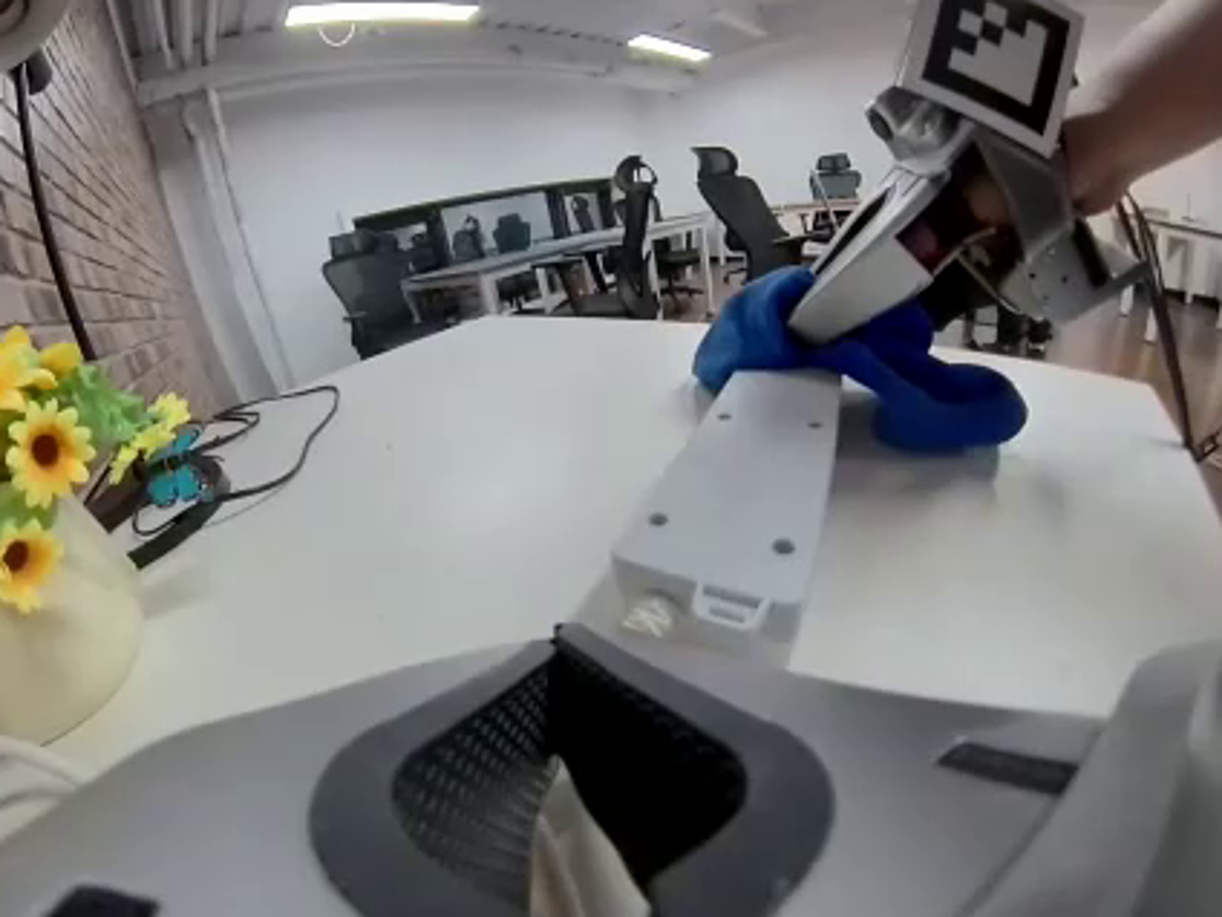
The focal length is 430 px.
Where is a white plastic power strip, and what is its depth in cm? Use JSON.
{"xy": [721, 546], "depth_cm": 12.3}
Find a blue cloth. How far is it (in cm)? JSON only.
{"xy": [938, 408], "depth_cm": 16.6}
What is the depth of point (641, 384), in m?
0.314
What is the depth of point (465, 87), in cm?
348.7
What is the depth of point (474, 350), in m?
0.518
